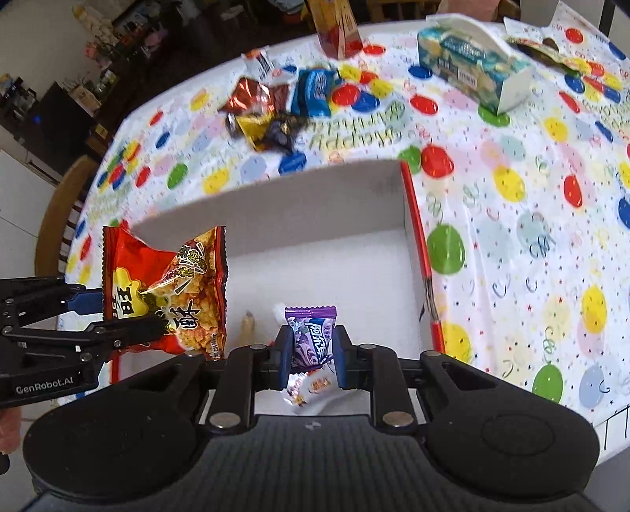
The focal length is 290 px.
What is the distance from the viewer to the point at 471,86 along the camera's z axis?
12.08 inches

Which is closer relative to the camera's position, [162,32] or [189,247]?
[189,247]

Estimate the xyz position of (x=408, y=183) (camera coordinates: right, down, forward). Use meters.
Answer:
(0.070, -0.057, 0.200)

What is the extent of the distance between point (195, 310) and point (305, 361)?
9.2 centimetres

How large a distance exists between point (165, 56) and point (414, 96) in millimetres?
3592

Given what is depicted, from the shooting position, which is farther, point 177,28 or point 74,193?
point 177,28

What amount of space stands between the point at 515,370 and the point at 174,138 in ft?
2.051

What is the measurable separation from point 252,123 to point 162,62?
3.329 meters

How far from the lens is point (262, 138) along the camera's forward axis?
0.382 m

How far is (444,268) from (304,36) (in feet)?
7.393

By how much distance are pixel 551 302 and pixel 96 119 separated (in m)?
2.914

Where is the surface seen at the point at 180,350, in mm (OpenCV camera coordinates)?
(-92, 62, 186)

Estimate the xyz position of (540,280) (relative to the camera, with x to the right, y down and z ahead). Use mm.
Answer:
(233, 18, 233)

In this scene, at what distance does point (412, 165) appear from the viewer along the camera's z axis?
0.319 m

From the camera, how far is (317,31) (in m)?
0.392

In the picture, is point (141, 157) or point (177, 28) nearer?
point (141, 157)

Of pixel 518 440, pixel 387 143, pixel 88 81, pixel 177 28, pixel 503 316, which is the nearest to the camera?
pixel 518 440

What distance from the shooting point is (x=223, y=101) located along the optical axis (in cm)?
47.5

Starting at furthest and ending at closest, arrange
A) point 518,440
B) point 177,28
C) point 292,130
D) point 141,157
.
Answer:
1. point 177,28
2. point 141,157
3. point 292,130
4. point 518,440

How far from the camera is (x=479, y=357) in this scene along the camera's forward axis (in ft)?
0.754

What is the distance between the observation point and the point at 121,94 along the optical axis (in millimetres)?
2076

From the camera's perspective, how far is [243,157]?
402mm

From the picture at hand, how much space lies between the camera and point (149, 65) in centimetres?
241.1
